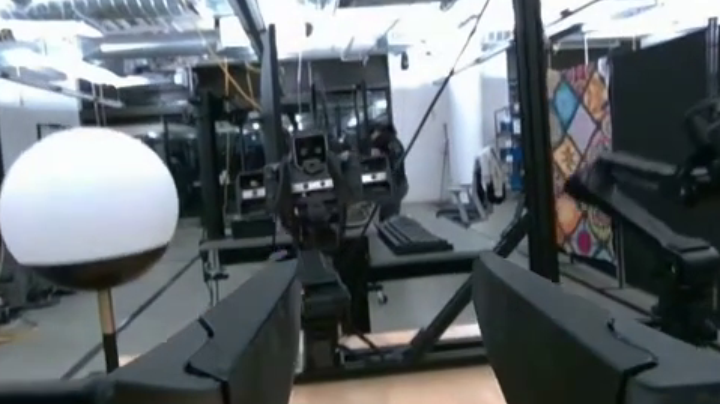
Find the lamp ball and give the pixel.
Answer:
[87,203]

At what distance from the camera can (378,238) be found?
151.4cm

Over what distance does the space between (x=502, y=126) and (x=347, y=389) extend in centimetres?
473.6

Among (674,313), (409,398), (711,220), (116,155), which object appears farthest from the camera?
(711,220)

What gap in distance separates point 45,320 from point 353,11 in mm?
4058

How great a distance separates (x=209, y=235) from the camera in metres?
1.287

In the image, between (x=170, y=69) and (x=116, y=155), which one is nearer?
(x=116, y=155)

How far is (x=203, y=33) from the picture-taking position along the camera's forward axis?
4944 millimetres

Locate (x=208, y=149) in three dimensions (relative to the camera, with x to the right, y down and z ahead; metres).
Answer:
(-0.398, -0.138, 1.255)

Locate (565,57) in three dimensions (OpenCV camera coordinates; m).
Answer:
(2.083, -1.464, 4.951)

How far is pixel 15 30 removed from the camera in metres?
4.497

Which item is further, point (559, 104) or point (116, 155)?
point (559, 104)

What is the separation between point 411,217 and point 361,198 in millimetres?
1233

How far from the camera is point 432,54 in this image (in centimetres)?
527.8

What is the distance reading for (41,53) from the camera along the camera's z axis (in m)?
4.839

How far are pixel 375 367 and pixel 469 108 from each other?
4.719 m

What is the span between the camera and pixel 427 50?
525.9 cm

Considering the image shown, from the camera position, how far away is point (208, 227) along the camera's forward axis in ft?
4.226
